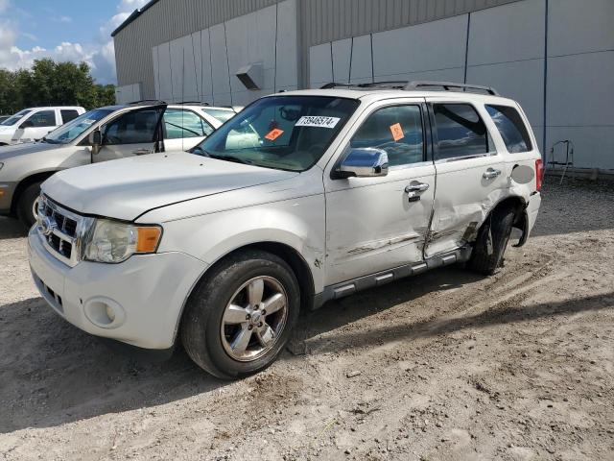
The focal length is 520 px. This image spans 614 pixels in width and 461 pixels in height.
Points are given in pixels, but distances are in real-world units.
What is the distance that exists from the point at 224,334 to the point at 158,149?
15.9ft

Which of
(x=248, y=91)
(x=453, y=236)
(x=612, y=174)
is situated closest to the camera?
(x=453, y=236)

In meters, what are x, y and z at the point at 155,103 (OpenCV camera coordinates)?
(-2.21, -1.86, 7.54)

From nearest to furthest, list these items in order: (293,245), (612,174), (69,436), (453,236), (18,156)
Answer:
(69,436) < (293,245) < (453,236) < (18,156) < (612,174)

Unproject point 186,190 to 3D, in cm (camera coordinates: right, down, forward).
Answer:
(-70, -23, 302)

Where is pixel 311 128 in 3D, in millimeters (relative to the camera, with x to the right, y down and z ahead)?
(32, -753, 3801)

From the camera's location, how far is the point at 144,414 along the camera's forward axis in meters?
2.96

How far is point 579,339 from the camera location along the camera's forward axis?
386cm

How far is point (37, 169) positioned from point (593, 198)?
9227mm

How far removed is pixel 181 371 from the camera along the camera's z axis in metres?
3.41

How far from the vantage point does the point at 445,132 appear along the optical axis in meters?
4.33

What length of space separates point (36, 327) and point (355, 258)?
2.54 meters

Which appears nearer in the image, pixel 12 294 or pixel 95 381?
pixel 95 381

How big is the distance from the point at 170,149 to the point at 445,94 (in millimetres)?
4424

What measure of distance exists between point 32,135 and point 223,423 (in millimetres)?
14802

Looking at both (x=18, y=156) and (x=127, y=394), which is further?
(x=18, y=156)

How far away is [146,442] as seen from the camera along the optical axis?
8.89 ft

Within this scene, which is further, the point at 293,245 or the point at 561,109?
the point at 561,109

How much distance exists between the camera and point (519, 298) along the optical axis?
470 cm

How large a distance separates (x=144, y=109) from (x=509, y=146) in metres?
5.06

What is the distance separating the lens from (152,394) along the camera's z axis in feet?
10.4

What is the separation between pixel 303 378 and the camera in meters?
3.33

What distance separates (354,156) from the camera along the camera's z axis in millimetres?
3393
